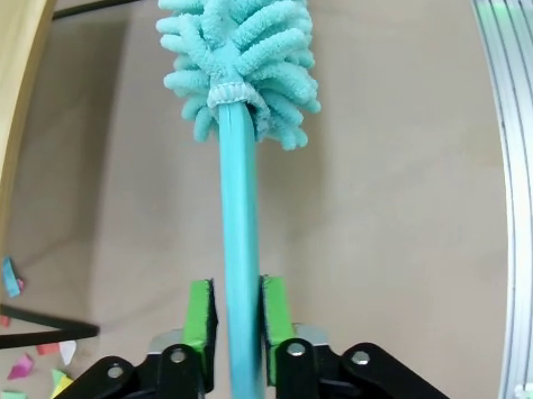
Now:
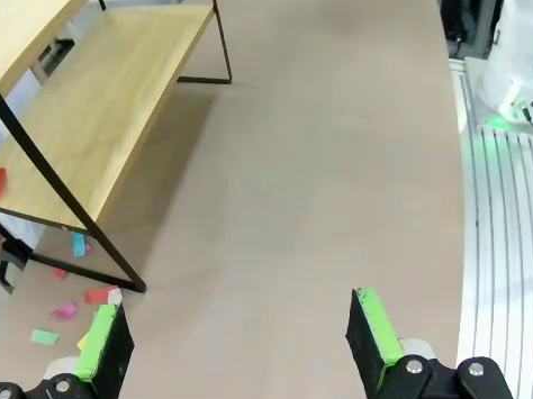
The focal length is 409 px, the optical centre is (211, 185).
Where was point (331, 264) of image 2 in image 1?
[331, 259]
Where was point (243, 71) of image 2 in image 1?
out of view
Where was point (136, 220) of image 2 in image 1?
[65, 235]
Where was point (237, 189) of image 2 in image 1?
[182, 163]
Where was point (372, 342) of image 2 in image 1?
on the gripper
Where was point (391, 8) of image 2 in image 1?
out of view
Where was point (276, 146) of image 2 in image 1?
hidden
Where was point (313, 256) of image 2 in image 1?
[305, 251]
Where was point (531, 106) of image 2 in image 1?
out of view
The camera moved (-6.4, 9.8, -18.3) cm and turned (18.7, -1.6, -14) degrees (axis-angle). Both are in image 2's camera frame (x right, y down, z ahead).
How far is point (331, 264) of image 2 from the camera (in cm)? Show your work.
Match in image 1: (331, 259)
Lens distortion: small
Without the rotation = (331, 259) rotated by (-18.7, 1.6, 14) degrees = (318, 446)
Disparity in y = 446 − 264 = 182 px
Pixels from centre = 446 − 185 = 261 px
Depth = (focal length × move down − pixels from centre × move ahead) / disparity = (409 × 9.8 − 261 × (-18.3)) / 182 = (4008.2 − (-4776.3)) / 182 = 8784.5 / 182 = 48.3 cm
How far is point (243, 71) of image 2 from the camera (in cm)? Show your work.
Match in image 1: out of view, so can't triangulate
Depth ≈ 72.7 cm
